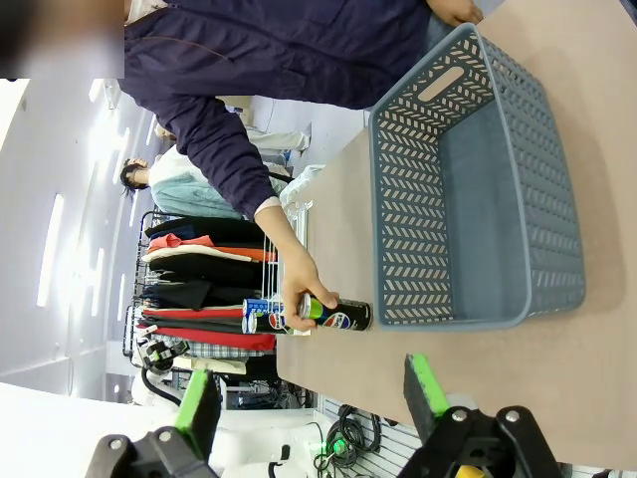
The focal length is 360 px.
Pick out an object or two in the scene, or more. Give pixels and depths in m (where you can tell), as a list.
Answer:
- Pepsi can [337,317]
- basket [479,189]: 0.484 m

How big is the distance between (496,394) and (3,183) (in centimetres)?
333.1

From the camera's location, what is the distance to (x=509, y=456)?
3.23 inches

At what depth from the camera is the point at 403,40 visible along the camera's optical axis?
1.947 ft

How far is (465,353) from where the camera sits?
21.51 inches

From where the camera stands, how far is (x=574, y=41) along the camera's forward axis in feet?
1.044

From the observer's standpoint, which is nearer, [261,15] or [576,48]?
[576,48]

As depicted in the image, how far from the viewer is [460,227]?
51.1 cm

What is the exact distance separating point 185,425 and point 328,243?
0.859 meters

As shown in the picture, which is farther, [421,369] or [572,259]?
[572,259]

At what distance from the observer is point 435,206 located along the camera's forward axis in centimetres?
51.7

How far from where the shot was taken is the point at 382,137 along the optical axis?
507mm

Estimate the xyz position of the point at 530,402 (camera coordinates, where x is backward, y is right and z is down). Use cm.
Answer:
(-37.9, 27.9, 19.6)

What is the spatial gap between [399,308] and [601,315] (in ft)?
0.852

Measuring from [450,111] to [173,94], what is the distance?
503 millimetres

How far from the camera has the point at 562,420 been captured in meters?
0.320

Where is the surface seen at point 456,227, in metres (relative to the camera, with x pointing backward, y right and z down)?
(-0.516, 0.215, -0.034)

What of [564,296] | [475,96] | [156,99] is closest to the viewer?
[564,296]
